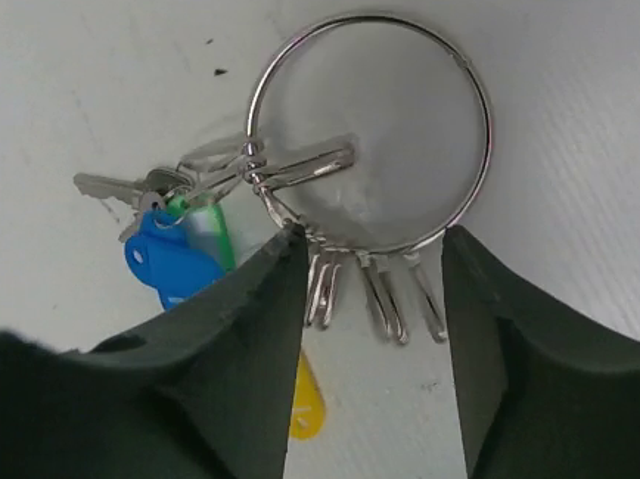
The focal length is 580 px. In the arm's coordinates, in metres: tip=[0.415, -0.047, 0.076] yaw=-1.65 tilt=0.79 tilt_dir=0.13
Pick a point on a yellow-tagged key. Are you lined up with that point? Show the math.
Yellow-tagged key: at (308, 413)
Where the gripper would land if it went straight down: (408, 203)
Offset right in the image: about -0.038 m
Offset up in the image: about -0.083 m
Image right, in the arm's axes = (cos(yaw), sin(yaw)) = (cos(-1.65), sin(-1.65)) = (-0.079, -0.997)
Image up, in the arm's axes = (-sin(yaw), cos(yaw)) = (0.997, -0.079)
Move = offset right * image right + offset up * image up = -0.038 * (-0.079, -0.997) + (-0.083) * (0.997, -0.079) = (-0.080, 0.044) m
Target = tip + move = (0.415, -0.047) + (-0.080, 0.044) = (0.335, -0.003) m
Length of the move = sqrt((-0.080)^2 + 0.044^2) = 0.091 m
Lined up (within 0.02 m)? 0.091 >= 0.02, so no
